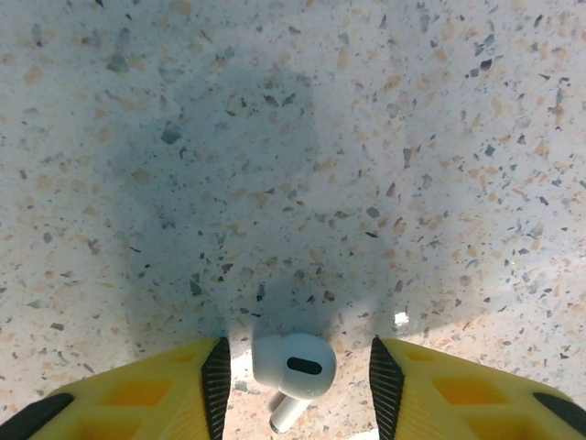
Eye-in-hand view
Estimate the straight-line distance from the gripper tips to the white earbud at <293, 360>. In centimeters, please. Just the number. 0.7
